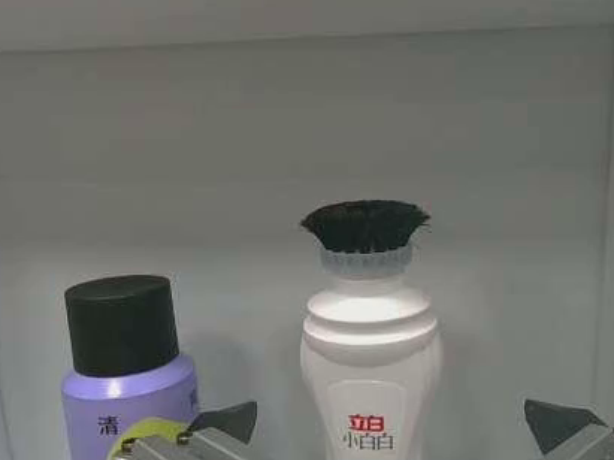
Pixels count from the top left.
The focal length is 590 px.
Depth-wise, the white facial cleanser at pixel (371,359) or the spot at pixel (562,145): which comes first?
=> the white facial cleanser at pixel (371,359)
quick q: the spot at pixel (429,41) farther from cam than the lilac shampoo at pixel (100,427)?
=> yes
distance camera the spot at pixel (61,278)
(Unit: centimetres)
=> 26.5 centimetres
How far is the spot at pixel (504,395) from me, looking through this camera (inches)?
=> 9.3 inches
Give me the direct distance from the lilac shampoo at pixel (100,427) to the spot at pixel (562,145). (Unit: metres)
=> 0.193 metres
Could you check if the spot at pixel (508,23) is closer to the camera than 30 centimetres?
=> yes
